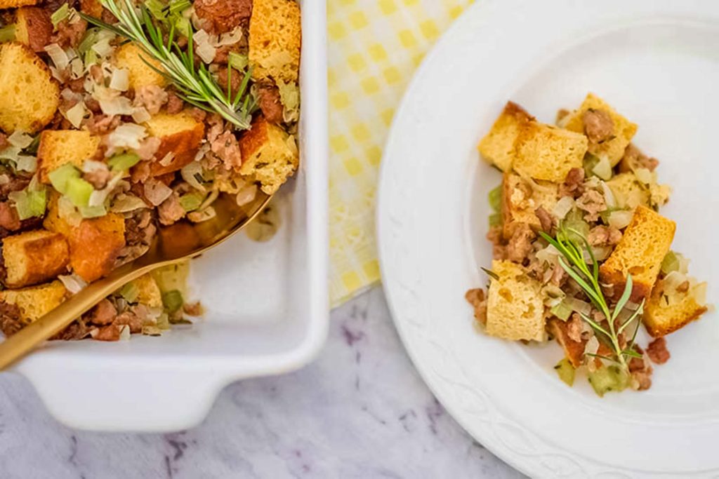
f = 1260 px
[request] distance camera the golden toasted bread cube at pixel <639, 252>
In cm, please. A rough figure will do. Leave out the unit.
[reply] 62
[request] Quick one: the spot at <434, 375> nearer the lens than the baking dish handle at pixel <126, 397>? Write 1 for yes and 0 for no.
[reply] 0
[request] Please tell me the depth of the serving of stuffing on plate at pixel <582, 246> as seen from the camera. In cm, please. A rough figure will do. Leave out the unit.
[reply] 63
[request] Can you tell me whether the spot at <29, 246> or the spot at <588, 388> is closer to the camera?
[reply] spot at <29, 246>
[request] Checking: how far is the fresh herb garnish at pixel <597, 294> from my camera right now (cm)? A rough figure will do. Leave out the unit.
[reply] 61
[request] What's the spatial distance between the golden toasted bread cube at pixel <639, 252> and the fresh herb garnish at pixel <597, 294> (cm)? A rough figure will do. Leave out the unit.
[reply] 3
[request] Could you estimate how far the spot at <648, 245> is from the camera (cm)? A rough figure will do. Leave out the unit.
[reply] 62
